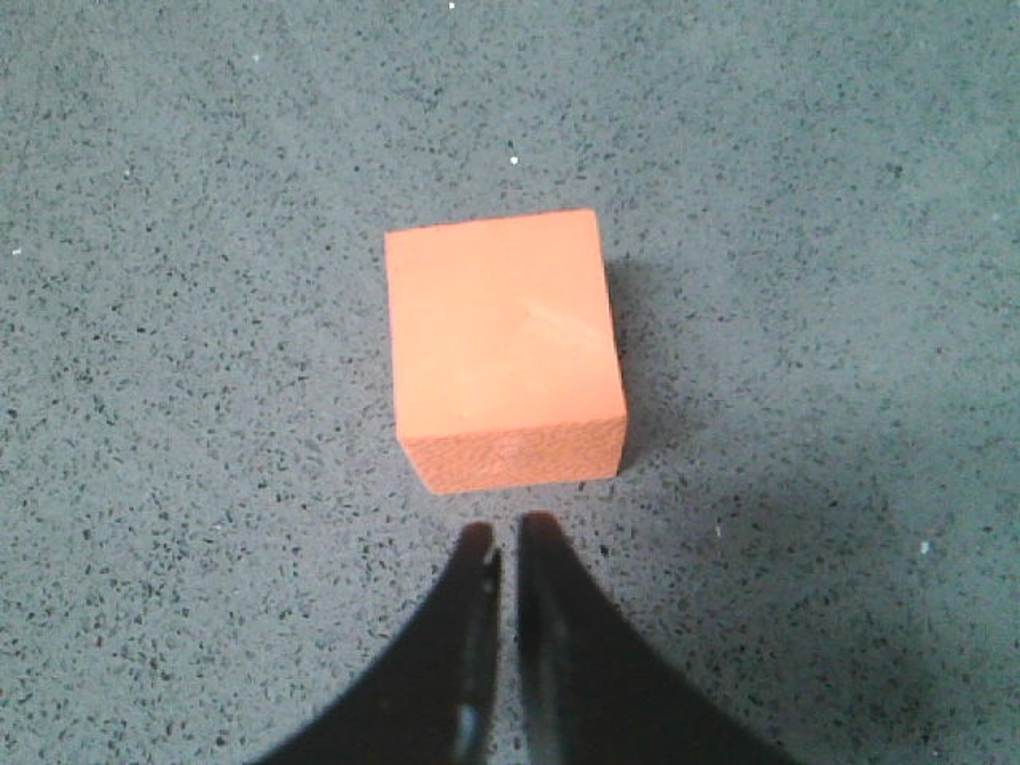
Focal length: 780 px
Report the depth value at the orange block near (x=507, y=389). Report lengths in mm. 200 mm.
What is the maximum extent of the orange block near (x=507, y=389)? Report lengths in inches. 3.2 in.
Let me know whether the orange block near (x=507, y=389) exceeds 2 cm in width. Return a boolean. True
